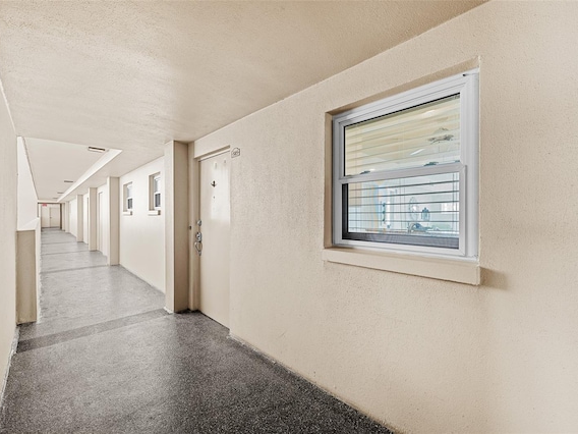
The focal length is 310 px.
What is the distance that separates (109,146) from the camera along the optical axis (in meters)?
4.35

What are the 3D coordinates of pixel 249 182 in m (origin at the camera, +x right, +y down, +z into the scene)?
(-0.37, -0.33, 3.03)

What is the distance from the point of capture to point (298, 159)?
2.45 metres

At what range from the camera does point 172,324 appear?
3.71 meters

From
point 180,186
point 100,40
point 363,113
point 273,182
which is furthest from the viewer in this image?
point 180,186

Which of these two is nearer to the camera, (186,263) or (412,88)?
(412,88)

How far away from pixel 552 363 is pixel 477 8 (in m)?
1.58

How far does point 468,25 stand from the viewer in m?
1.46

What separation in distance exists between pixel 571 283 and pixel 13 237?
14.6 ft

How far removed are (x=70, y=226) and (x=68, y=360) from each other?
2122cm

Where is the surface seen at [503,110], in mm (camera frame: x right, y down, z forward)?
(955, -473, 1360)

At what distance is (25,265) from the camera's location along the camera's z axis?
12.2 ft

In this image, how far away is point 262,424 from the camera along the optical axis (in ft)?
6.42

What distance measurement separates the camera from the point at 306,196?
7.81 ft

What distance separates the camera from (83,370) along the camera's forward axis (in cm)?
265

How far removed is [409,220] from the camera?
1.87m

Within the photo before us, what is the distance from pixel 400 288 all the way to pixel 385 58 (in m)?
1.34

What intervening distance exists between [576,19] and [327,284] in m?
1.83

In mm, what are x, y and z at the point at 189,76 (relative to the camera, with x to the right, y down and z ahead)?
(-672, -953, 2161)

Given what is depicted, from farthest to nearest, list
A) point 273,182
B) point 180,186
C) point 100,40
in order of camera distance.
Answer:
1. point 180,186
2. point 273,182
3. point 100,40

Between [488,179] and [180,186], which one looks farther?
[180,186]

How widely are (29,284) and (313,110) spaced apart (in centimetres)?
391

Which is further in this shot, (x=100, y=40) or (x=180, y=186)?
(x=180, y=186)
